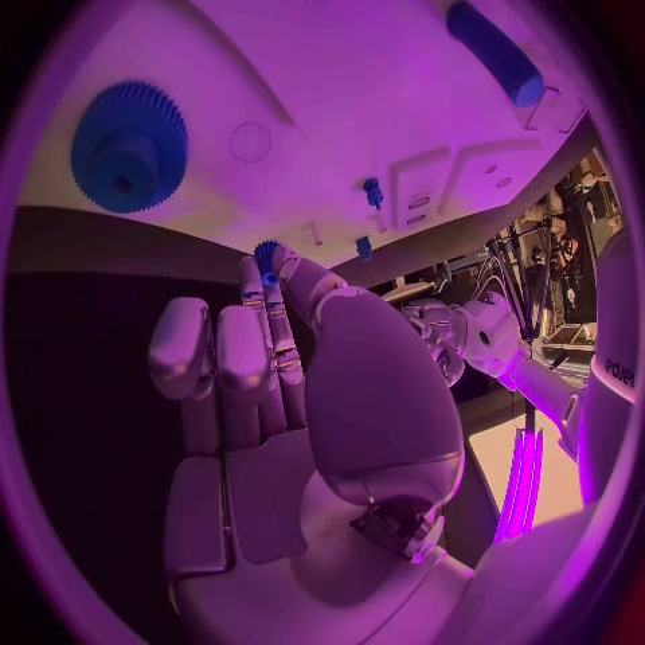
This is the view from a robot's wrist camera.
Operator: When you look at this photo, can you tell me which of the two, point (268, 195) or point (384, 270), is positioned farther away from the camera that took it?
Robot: point (384, 270)
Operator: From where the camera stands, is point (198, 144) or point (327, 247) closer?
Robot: point (198, 144)
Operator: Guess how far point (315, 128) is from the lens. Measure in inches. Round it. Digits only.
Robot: 3
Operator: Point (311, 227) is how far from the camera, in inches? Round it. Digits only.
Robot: 7
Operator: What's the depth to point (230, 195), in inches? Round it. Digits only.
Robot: 4
